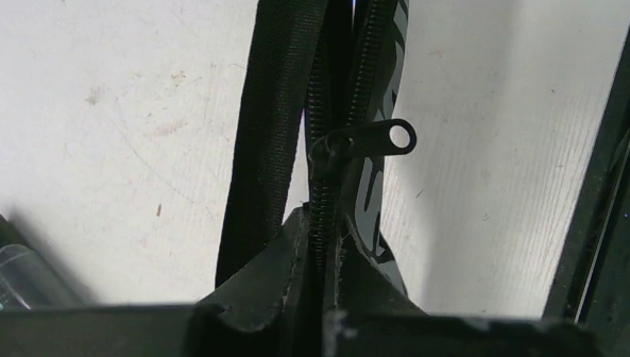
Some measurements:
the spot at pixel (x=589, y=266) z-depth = 13.0 inches
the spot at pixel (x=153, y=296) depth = 18.0 inches
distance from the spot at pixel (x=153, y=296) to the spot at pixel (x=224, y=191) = 5.2 inches
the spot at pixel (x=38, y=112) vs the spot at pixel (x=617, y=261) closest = the spot at pixel (x=617, y=261)
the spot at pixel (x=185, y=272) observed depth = 17.4 inches
